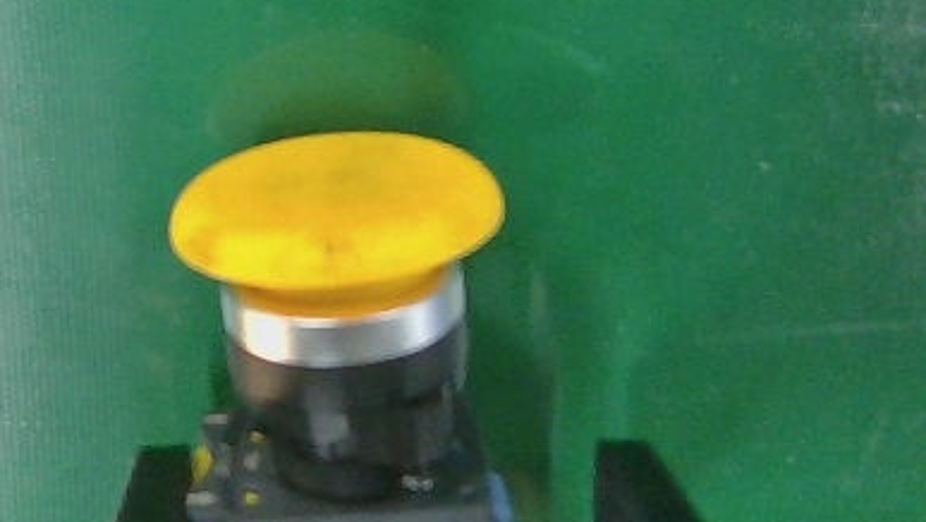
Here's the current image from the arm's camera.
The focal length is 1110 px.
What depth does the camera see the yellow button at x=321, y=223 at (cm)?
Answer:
12.6 cm
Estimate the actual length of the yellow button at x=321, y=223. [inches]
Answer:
1.5 in
